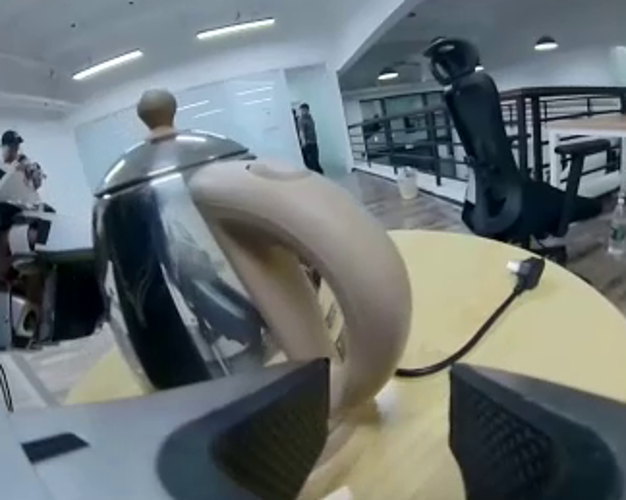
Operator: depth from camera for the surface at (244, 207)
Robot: approximately 0.13 metres
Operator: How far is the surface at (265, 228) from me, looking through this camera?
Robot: approximately 0.13 metres
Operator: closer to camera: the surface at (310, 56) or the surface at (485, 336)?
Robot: the surface at (485, 336)
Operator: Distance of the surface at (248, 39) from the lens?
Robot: approximately 4.32 metres
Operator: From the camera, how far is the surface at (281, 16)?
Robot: approximately 4.20 metres
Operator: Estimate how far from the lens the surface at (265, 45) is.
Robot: approximately 4.39 metres
